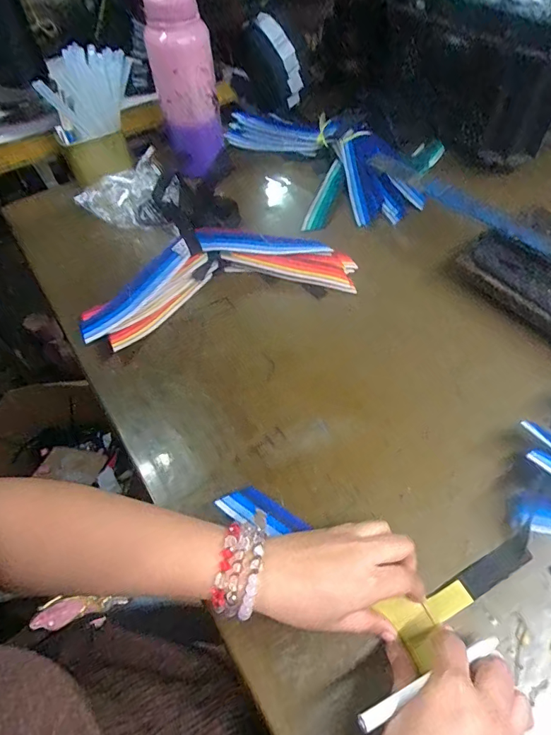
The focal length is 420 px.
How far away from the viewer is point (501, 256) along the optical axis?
0.505 meters

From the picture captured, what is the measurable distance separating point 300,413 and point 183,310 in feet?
0.717

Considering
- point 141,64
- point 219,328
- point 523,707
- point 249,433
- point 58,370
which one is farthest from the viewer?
point 58,370

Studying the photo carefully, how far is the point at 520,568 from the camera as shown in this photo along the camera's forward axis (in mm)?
347

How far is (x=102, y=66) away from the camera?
0.616 metres

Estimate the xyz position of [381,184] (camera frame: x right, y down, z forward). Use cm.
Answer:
(16.5, -28.3, 65.7)

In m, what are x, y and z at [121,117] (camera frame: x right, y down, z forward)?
(-0.274, -0.445, 0.756)

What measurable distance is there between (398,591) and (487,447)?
183mm

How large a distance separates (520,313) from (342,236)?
26.3 cm

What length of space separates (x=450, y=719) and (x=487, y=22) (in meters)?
0.819

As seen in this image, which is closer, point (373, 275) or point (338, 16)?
point (373, 275)

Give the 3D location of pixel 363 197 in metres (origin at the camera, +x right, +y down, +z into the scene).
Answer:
(0.136, -0.263, 0.656)

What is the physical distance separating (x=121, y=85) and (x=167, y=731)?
812 mm

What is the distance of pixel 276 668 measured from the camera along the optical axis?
12.56 inches

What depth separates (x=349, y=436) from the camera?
1.408 feet

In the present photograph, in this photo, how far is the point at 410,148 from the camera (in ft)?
2.330

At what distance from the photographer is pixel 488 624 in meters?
0.327

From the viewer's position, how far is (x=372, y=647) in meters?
0.319

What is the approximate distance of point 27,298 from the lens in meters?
1.167

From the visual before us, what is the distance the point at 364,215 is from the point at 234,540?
51.6 centimetres

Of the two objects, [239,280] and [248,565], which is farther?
[239,280]

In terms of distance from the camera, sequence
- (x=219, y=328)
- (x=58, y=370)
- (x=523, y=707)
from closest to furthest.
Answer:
(x=523, y=707) < (x=219, y=328) < (x=58, y=370)

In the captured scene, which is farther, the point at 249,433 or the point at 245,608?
the point at 249,433
